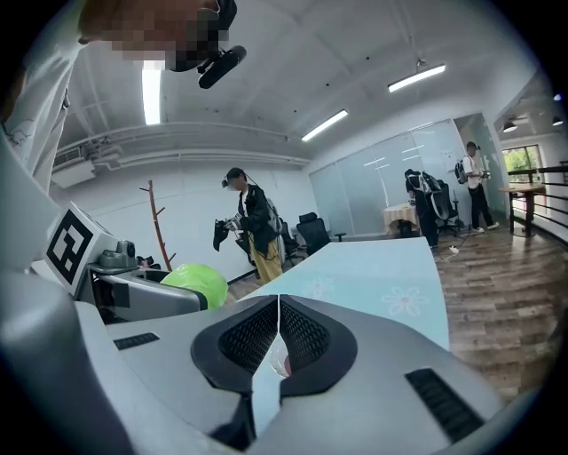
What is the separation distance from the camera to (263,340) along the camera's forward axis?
8.4 centimetres

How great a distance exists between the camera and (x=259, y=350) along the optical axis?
0.078 m

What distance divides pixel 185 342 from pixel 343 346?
74 millimetres

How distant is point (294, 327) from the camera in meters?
0.084

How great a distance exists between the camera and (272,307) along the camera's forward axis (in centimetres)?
9.6

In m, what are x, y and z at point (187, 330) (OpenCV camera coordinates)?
(-0.051, 0.051, 0.054)

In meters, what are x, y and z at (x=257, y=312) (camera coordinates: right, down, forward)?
(-0.017, 0.052, 0.083)

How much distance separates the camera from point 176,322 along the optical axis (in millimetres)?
58

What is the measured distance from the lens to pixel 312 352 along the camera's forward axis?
0.066 meters

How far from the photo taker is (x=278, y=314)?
0.100 meters

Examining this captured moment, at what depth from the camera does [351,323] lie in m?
0.063

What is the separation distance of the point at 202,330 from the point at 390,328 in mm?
100

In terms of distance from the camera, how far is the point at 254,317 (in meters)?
0.080

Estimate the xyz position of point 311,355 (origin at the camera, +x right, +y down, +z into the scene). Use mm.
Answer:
(17, 75, 66)
